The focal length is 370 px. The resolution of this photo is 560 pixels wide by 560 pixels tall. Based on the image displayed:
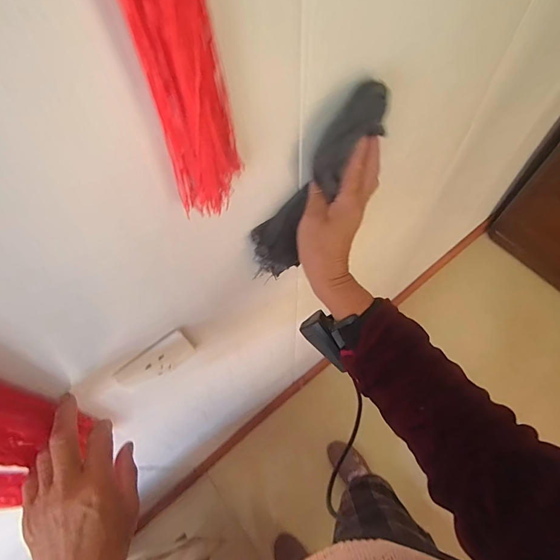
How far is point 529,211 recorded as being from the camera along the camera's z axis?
1.315 metres

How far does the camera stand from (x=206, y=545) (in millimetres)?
907

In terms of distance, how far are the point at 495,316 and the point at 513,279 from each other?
0.170 metres

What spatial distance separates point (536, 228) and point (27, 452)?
1574mm

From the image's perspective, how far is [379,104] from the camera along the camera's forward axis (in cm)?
30.9

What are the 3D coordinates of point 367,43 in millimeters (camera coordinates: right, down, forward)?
(161, -435, 662)

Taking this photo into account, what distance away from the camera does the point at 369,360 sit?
35.5cm

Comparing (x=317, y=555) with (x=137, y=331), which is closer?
(x=137, y=331)

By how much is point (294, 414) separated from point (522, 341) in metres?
1.217

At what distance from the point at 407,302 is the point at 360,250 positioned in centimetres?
69.6

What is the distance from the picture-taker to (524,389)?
1481 mm

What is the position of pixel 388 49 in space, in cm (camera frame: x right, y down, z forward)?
(19.6, -41.6, 64.8)

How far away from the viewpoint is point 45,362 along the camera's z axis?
1.012ft

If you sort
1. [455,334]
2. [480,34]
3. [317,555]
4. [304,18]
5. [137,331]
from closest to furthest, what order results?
[304,18]
[137,331]
[317,555]
[480,34]
[455,334]

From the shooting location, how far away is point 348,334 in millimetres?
358

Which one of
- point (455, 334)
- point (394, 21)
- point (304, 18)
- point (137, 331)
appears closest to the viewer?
point (304, 18)

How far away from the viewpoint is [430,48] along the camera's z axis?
1.967 feet

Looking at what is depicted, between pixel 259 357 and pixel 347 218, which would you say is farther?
pixel 259 357

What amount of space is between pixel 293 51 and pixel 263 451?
7.060 ft

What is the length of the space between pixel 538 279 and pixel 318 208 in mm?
1516

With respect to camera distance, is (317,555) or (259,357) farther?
(259,357)

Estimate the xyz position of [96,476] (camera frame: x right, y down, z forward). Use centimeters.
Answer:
(-15.3, 16.3, 30.9)

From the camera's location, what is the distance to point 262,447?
82.43 inches
